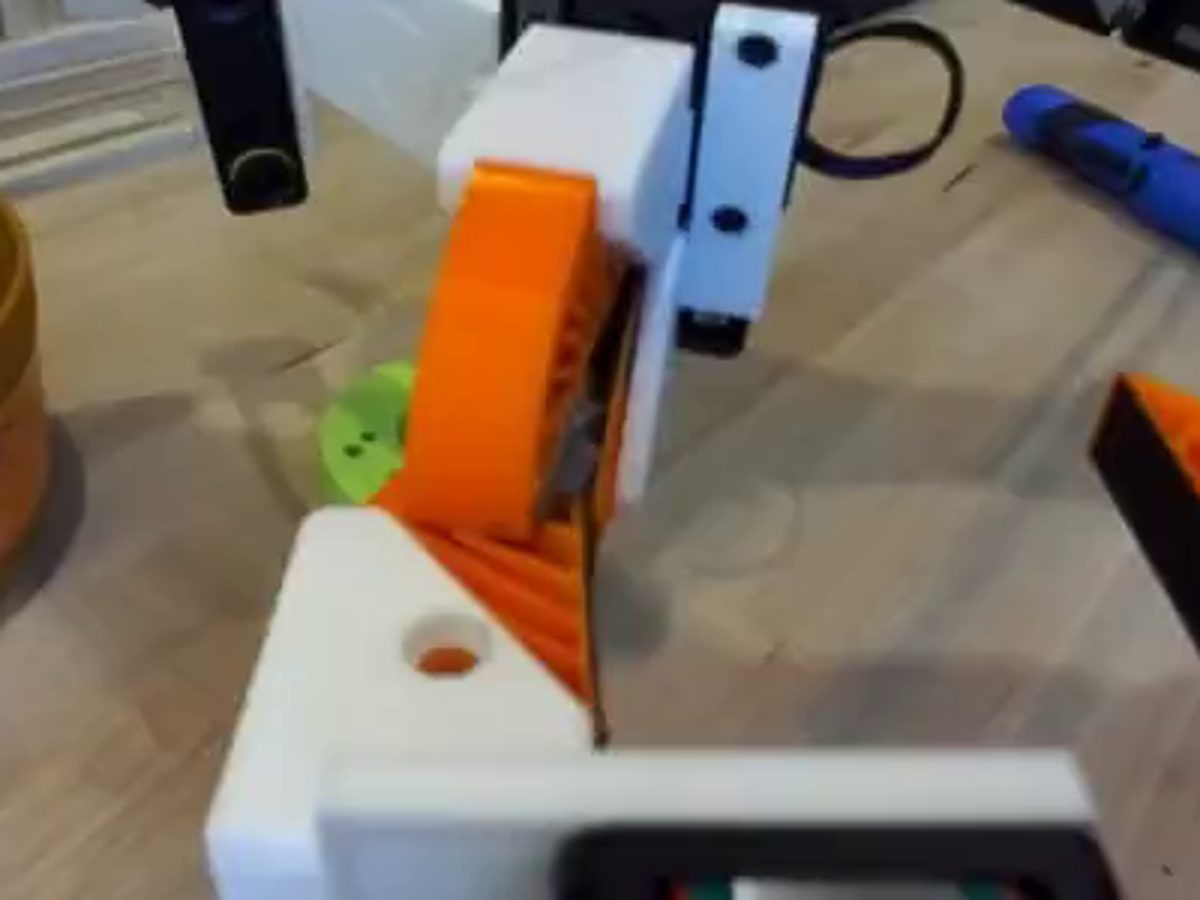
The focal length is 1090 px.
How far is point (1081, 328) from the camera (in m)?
0.531
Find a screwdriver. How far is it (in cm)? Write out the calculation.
Pixel: (1180, 190)
Edge pixels: (1160, 231), (1198, 156)
Apparent span = √((1198 − 1160)² + (231 − 156)²) = 84 px
Actual span ≈ 4.4 cm
Distance from the camera = focal length × actual span ÷ apparent span = 1090 × 4.4 ÷ 84 = 57.1 cm
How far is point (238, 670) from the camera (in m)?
0.318
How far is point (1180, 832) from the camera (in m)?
0.322
